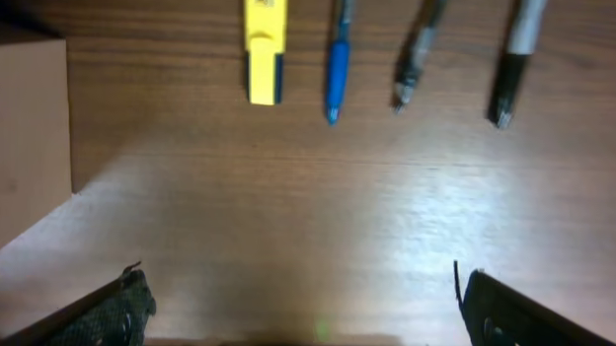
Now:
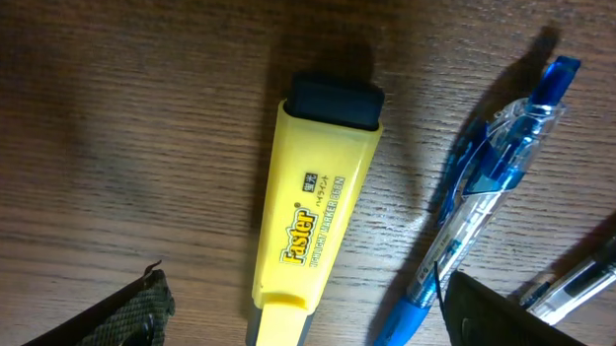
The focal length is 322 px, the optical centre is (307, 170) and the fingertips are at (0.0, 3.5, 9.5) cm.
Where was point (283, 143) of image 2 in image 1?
out of view
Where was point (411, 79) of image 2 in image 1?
out of view
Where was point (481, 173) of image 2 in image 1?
out of view
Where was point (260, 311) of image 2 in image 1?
[250, 51]
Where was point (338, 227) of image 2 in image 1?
out of view
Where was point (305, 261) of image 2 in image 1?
[268, 2]
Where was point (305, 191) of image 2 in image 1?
out of view
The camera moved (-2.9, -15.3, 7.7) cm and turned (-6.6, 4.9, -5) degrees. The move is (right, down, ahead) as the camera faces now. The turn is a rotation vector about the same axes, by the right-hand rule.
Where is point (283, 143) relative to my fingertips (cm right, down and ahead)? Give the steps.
Same point in image 1: out of view, so can't triangulate
Estimated depth: about 7.8 cm
Right of the camera = (x - centre x) * depth / focal length = (283 - 307) * 7.8 / 322 = -0.6 cm
Down from the camera = (y - centre y) * depth / focal length = (143 - 170) * 7.8 / 322 = -0.7 cm
From the fingertips = (right, down, depth) - fingertips = (-0.6, -0.7, 7.8) - (0.0, 3.5, 9.5) = (-0.6, -4.2, -1.7) cm
Between the fingers? no
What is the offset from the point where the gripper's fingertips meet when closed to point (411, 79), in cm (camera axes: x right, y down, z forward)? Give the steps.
Same point in image 1: out of view, so can't triangulate
Estimated depth: about 8.2 cm
Right of the camera = (x - centre x) * depth / focal length = (411 - 307) * 8.2 / 322 = 2.6 cm
Down from the camera = (y - centre y) * depth / focal length = (79 - 170) * 8.2 / 322 = -2.3 cm
From the fingertips = (right, down, depth) - fingertips = (2.6, -2.3, 8.2) - (0.0, 3.5, 9.5) = (2.6, -5.8, -1.3) cm
Between the fingers? no
